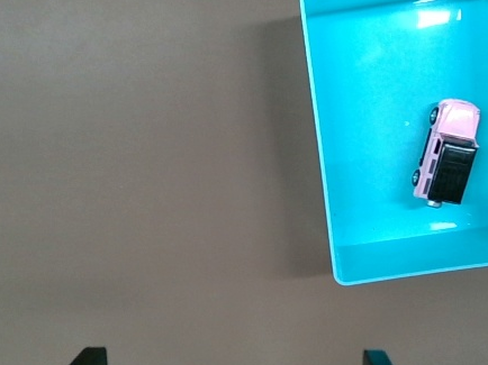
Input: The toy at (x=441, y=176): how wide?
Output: about 5.8 cm
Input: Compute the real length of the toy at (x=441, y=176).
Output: about 13.0 cm
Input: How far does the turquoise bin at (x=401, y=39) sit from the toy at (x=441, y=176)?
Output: about 17.3 cm
